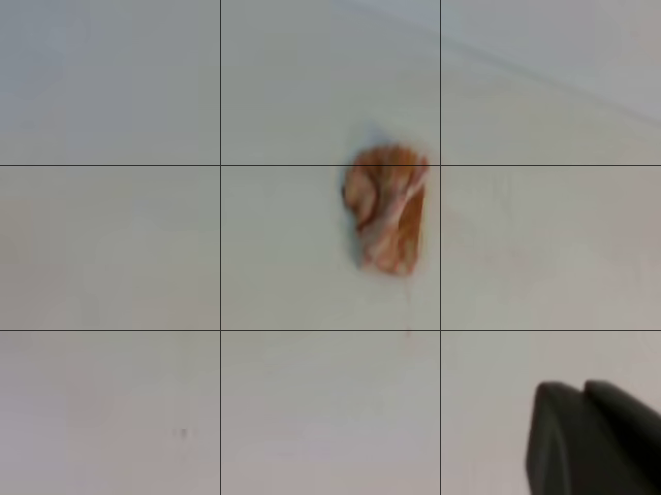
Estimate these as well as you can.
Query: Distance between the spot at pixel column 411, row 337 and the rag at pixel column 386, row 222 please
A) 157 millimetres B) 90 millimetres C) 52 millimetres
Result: B
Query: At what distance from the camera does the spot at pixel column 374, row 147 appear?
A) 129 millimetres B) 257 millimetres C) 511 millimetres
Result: C
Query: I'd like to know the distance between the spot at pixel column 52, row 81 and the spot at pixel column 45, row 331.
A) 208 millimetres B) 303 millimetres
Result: A
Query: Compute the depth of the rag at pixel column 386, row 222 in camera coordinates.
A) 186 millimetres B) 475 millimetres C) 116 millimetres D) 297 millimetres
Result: B
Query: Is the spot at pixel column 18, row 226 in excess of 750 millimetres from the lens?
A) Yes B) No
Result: B
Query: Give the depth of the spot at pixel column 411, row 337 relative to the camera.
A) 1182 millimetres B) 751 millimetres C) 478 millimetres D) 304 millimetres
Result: C
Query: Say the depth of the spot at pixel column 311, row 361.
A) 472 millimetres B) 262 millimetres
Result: A
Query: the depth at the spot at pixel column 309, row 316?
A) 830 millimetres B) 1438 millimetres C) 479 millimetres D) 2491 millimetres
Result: C
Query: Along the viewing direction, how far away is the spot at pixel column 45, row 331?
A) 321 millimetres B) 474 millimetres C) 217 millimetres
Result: B
